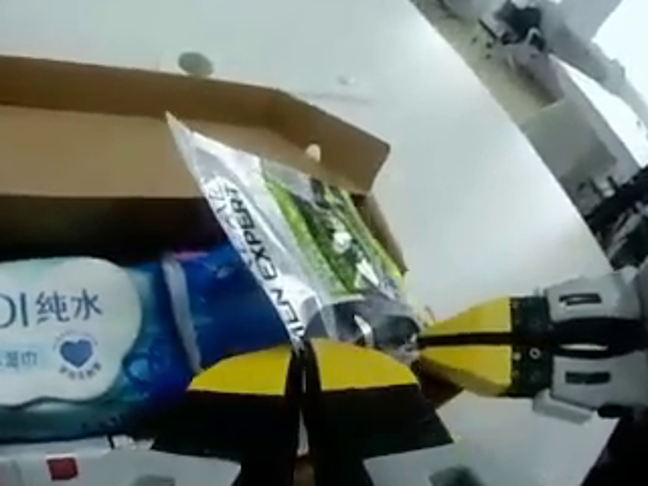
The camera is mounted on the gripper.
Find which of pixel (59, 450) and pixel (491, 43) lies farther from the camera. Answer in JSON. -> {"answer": "pixel (491, 43)"}
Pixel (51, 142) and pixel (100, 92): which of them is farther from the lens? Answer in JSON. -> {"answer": "pixel (100, 92)"}
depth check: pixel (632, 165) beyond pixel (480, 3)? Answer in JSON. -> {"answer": false}
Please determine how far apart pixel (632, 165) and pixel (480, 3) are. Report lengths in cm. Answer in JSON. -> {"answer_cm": 331.8}
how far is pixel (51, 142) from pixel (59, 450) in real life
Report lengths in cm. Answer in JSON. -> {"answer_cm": 18.4}
